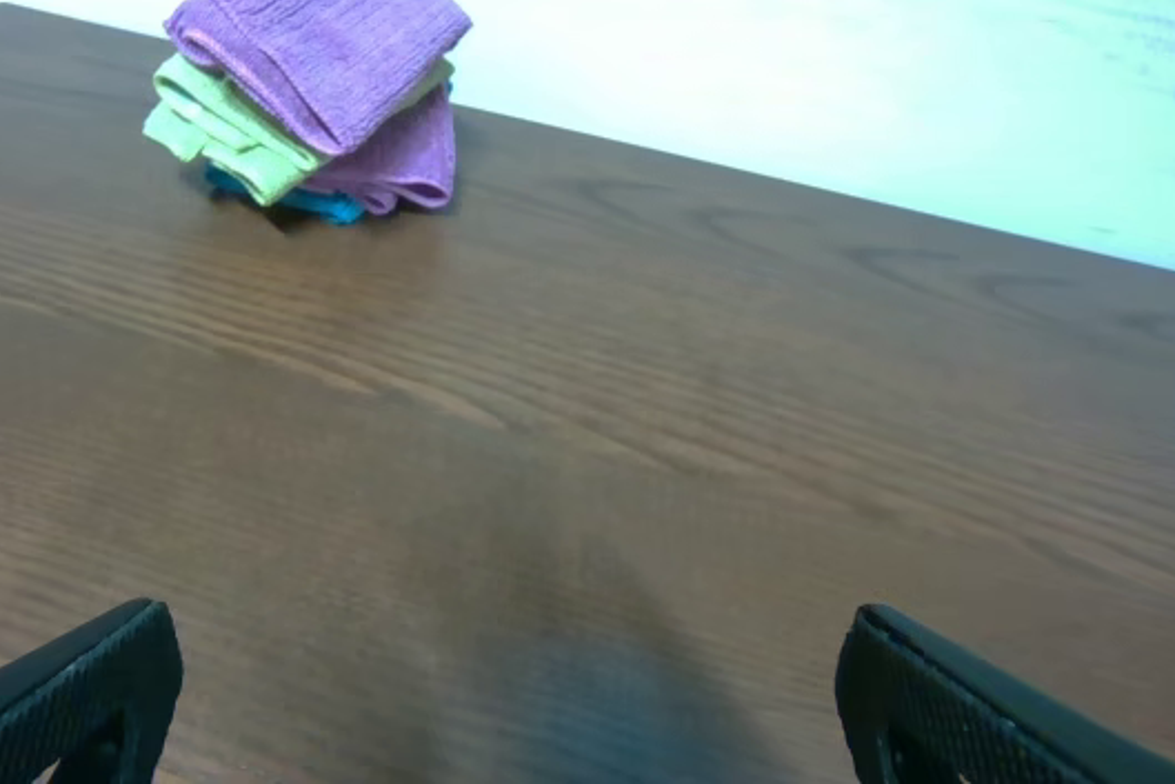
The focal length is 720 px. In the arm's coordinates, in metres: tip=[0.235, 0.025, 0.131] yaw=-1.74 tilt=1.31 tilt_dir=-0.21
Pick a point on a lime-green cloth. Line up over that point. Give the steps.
Lime-green cloth: at (209, 121)
Spot straight below the gripper: below the image
Offset right in the image ≈ -0.143 m
Offset up in the image ≈ 0.320 m
Image right, in the arm's axes = (cos(yaw), sin(yaw)) = (cos(-1.74), sin(-1.74)) = (-0.168, -0.986)
Image up, in the arm's axes = (-sin(yaw), cos(yaw)) = (0.986, -0.168)
Move = offset right · image right + offset up · image up = -0.143 · (-0.168, -0.986) + 0.320 · (0.986, -0.168) = (0.340, 0.087) m
Goal = tip + move = (0.235, 0.025) + (0.340, 0.087) = (0.575, 0.112) m
Distance to move = √(0.340² + 0.087²) = 0.351 m
Lined up already (within 0.02 m)? 0.351 ≥ 0.02, so no
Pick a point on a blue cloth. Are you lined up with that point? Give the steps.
Blue cloth: at (336, 207)
Spot straight below the gripper: below the image
Offset right in the image ≈ -0.080 m
Offset up in the image ≈ 0.337 m
Image right, in the arm's axes = (cos(yaw), sin(yaw)) = (cos(-1.74), sin(-1.74)) = (-0.168, -0.986)
Image up, in the arm's axes = (-sin(yaw), cos(yaw)) = (0.986, -0.168)
Move = offset right · image right + offset up · image up = -0.080 · (-0.168, -0.986) + 0.337 · (0.986, -0.168) = (0.346, 0.022) m
Goal = tip + move = (0.235, 0.025) + (0.346, 0.022) = (0.581, 0.047) m
Distance to move = √(0.346² + 0.022²) = 0.347 m
Lined up (within 0.02 m)? 0.347 ≥ 0.02, so no
